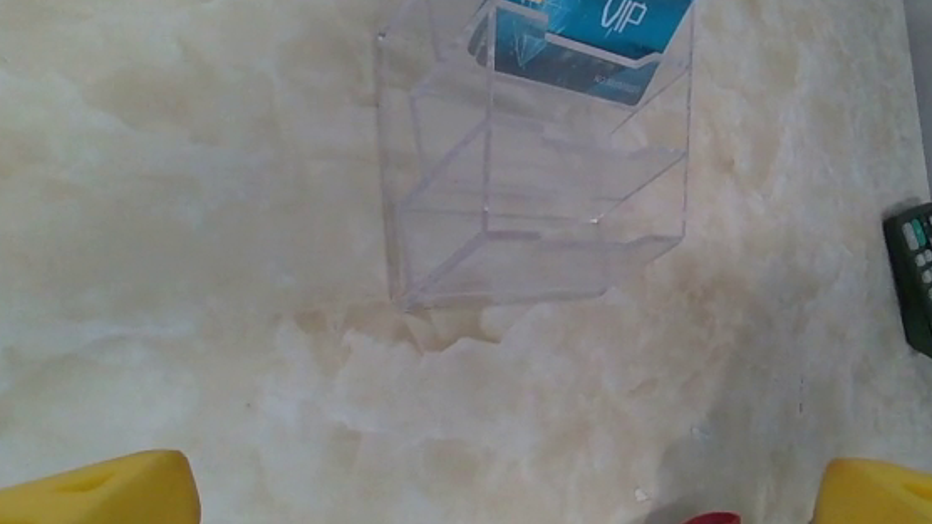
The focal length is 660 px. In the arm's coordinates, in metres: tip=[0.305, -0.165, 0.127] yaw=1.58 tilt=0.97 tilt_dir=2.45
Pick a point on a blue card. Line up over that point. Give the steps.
Blue card: at (597, 0)
Where the gripper would land: (212, 445)
Offset right in the image ≈ 0.089 m
Offset up in the image ≈ 0.144 m
Image right, in the arm's axes = (cos(yaw), sin(yaw)) = (cos(1.58), sin(1.58)) = (-0.009, 1.000)
Image up, in the arm's axes = (-sin(yaw), cos(yaw)) = (-1.000, -0.009)
Move = offset right · image right + offset up · image up = 0.089 · (-0.009, 1.000) + 0.144 · (-1.000, -0.009) = (-0.145, 0.088) m
New position = tip + move = (0.305, -0.165) + (-0.145, 0.088) = (0.160, -0.077) m
Length of the move = √((-0.145)² + 0.088²) = 0.170 m
Lined up before the move (within 0.02 m)? 0.170 ≥ 0.02, so no
